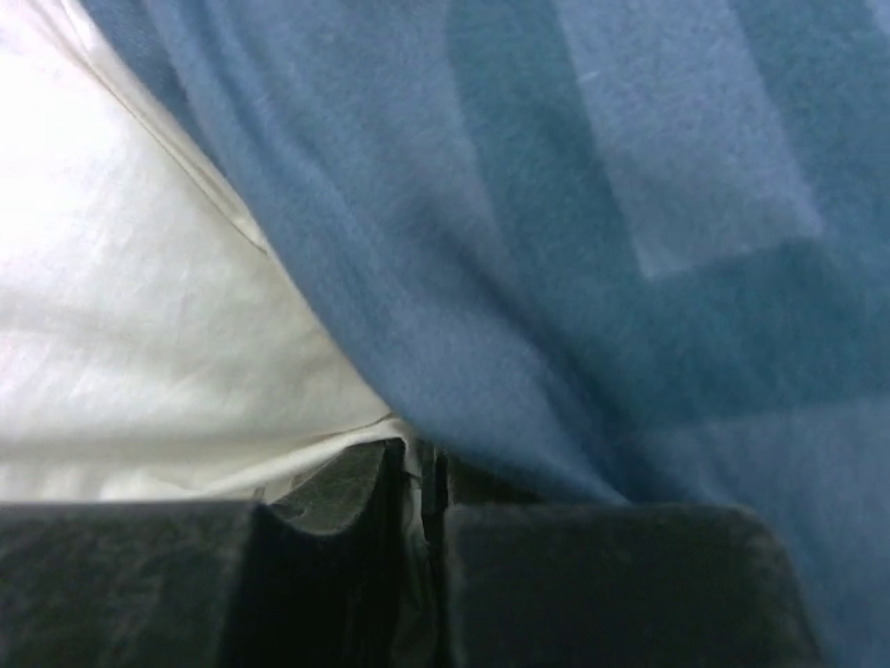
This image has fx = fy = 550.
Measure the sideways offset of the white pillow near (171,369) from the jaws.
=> 6.0 cm to the left
